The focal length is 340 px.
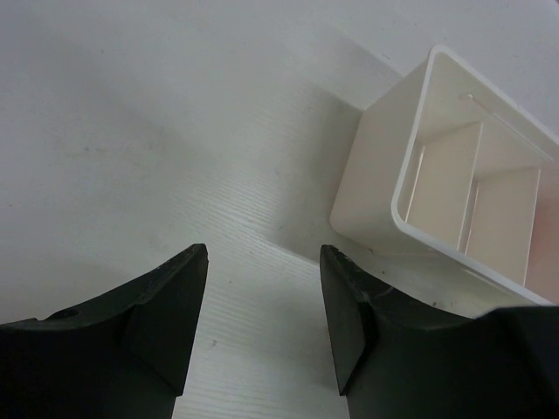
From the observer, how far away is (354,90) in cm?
32.0

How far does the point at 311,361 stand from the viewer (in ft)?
0.90

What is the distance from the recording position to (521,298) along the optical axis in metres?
0.26

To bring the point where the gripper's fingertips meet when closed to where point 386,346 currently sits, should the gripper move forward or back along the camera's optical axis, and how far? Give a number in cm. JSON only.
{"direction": "back", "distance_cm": 8.5}

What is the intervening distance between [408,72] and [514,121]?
0.394 feet

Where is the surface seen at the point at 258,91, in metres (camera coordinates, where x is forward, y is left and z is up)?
(0.279, 0.019, 0.101)

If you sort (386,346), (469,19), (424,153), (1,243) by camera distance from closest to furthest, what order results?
1. (386,346)
2. (1,243)
3. (424,153)
4. (469,19)

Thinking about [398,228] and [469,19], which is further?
[469,19]

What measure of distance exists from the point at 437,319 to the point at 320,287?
0.714 feet

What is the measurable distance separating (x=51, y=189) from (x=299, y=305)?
0.19 meters

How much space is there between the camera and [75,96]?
0.735 ft

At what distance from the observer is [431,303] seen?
0.33 metres

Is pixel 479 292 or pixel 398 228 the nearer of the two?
pixel 398 228

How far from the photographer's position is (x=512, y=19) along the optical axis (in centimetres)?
44.1

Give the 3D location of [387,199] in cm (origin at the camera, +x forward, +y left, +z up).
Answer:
(20.8, -6.5, 0.9)

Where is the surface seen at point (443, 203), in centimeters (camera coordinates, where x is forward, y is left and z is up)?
(28.7, -13.7, 0.9)

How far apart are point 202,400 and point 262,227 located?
130 mm

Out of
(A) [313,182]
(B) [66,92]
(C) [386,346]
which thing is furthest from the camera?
(A) [313,182]

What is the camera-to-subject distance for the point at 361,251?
0.30 m

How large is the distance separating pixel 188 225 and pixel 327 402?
0.18m

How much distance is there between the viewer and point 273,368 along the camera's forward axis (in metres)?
0.26

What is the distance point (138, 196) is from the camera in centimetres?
23.3

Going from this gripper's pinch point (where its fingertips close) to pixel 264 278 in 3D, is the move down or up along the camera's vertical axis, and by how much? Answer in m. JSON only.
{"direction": "down", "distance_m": 0.033}

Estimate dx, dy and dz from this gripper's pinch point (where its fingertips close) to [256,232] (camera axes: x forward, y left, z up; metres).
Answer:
(0.116, 0.014, 0.002)

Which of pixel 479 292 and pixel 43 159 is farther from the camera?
pixel 479 292

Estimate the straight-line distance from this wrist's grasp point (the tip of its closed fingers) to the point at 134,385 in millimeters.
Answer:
82

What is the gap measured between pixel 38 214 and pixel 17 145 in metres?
0.04
